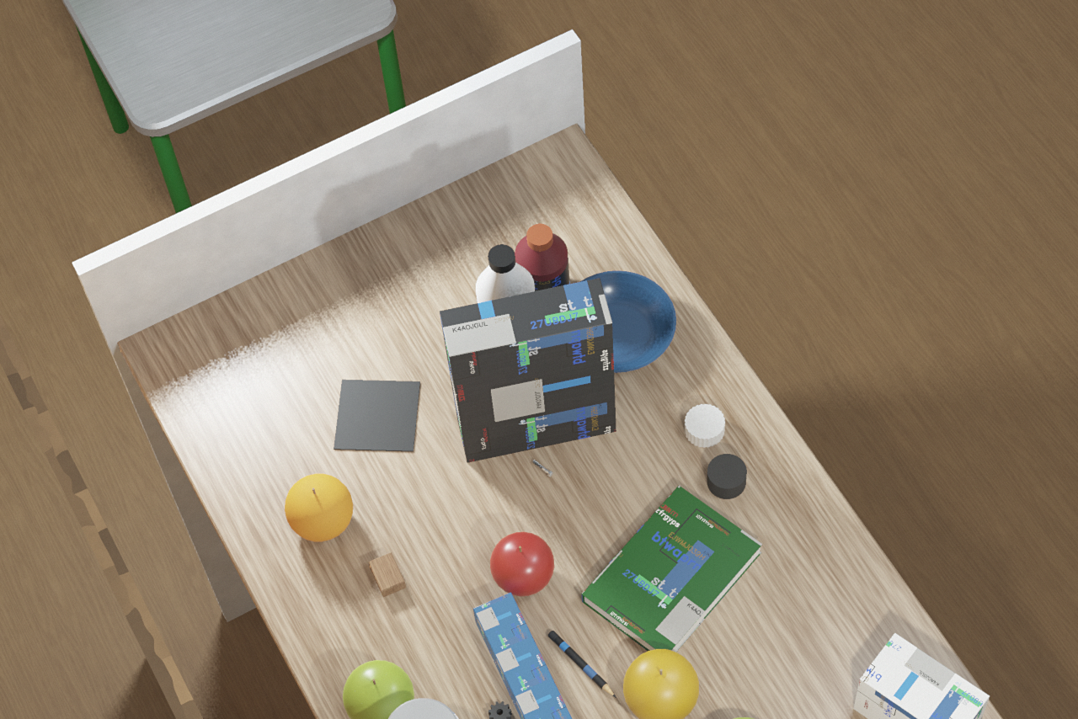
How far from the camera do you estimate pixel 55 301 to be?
358.5 cm

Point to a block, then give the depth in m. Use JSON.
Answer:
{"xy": [386, 574], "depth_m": 2.380}

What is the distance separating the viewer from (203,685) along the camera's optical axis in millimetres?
3221

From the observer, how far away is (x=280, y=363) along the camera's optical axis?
2.546m

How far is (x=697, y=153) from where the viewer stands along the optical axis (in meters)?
3.677

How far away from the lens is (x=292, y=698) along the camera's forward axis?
320.3 cm

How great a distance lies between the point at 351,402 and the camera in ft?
8.240

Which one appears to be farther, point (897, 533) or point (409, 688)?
point (897, 533)

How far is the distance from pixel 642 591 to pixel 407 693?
282 millimetres

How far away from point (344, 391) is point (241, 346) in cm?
14.3

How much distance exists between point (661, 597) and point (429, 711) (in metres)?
0.298

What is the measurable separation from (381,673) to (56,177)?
1723 mm

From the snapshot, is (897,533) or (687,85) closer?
(897,533)

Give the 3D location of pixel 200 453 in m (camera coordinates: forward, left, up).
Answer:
(2.489, 0.392, -0.109)

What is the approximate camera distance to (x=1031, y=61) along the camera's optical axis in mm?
3742

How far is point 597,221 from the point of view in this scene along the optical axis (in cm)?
262.8

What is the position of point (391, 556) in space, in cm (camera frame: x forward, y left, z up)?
(239.0, 16.4, -22.0)

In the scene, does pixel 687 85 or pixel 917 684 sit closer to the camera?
pixel 917 684
